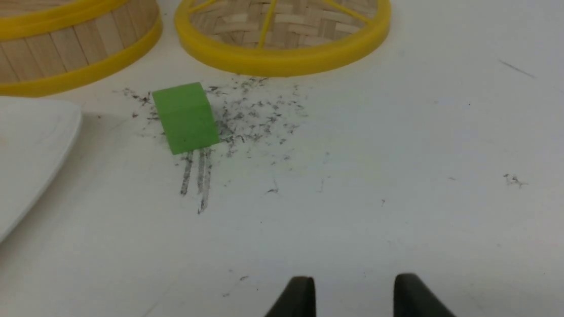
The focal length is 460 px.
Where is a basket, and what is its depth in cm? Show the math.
Location: (253, 37)
Endpoints: (180, 38), (384, 38)
Span in the image = 384 - 180 = 204 px
Actual span ≈ 16.3 cm
Depth = focal length * actual span / span in the image = 460 * 16.3 / 204 = 36.8 cm
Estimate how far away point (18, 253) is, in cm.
24.7
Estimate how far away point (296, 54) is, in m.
0.342
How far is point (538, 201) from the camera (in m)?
0.257
